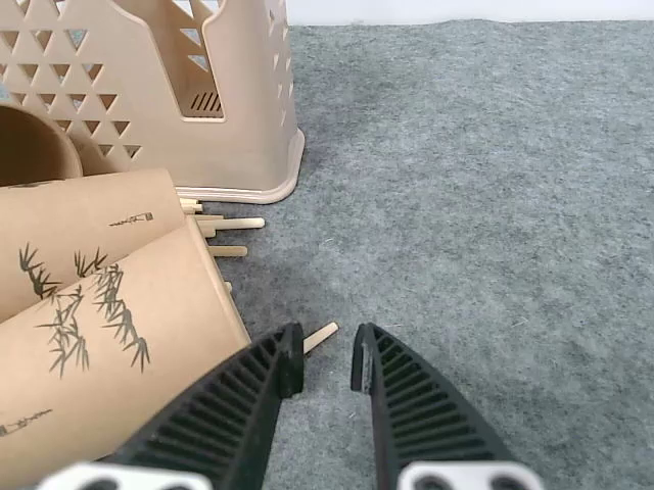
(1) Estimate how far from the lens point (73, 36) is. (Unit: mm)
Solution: 205
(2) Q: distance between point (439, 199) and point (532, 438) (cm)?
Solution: 13.5
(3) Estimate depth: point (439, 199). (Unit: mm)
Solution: 267
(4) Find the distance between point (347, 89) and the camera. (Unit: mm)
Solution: 345
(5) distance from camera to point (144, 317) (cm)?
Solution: 14.4
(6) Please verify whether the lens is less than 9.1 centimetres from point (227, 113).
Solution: no
